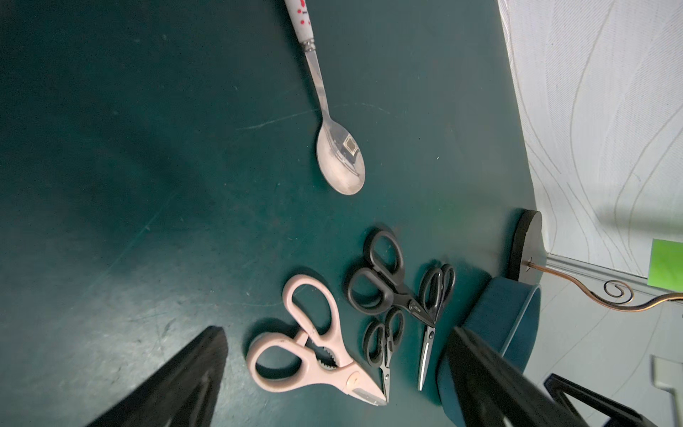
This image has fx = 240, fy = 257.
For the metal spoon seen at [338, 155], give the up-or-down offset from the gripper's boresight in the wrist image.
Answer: 0.044 m up
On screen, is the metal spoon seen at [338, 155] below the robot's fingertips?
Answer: no
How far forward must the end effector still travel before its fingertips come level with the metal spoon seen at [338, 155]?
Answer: around 0.099 m
